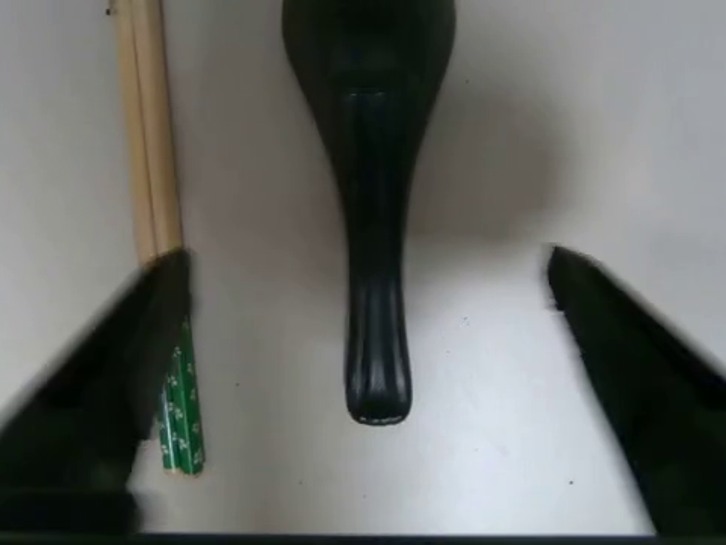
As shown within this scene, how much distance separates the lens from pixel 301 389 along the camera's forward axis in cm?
18.7

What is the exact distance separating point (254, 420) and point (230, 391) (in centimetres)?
1.5

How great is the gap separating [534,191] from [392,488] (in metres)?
0.129

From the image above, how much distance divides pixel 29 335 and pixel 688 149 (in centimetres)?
23.9

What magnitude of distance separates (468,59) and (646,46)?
0.054 metres

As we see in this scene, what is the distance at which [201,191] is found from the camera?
0.163 meters

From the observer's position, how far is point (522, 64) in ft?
0.506

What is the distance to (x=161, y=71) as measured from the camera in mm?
149

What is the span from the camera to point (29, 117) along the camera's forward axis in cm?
15.2

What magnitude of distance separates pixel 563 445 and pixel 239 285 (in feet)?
0.458

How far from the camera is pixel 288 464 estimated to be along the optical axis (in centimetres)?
19.8

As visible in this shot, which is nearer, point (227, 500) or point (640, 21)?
point (640, 21)

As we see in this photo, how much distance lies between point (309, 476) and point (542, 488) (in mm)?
95

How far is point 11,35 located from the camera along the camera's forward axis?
14.4 centimetres

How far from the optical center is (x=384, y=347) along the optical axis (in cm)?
13.9

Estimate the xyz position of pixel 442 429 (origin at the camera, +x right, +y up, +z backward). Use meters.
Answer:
(0.030, -0.061, -0.194)

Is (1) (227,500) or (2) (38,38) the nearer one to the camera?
(2) (38,38)

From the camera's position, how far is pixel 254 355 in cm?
18.2

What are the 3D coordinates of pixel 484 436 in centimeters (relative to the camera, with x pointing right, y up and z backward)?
(4.7, -6.4, -19.5)

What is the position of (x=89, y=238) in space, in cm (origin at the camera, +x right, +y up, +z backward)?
(-9.5, 1.2, -16.6)
